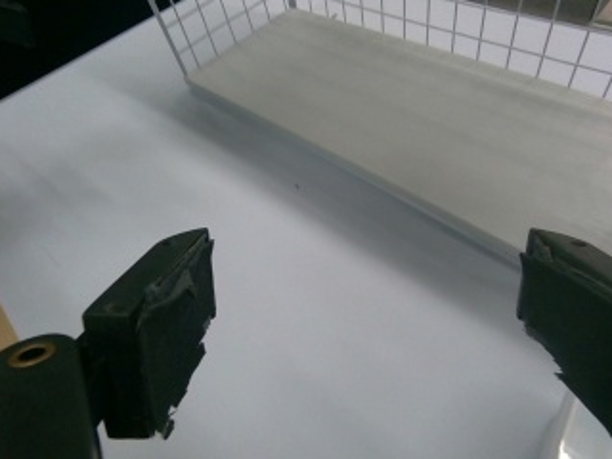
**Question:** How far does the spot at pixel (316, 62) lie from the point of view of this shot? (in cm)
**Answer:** About 38.5 cm from the camera.

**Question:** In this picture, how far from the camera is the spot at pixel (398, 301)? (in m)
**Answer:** That's 0.246 m.

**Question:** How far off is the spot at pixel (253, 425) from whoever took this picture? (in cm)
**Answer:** It's 22.3 cm away.

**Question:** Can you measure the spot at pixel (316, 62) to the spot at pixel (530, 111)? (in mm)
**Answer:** Around 193 mm.

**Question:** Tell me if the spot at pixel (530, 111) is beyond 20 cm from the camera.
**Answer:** Yes.

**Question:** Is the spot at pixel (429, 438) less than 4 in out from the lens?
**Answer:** No.

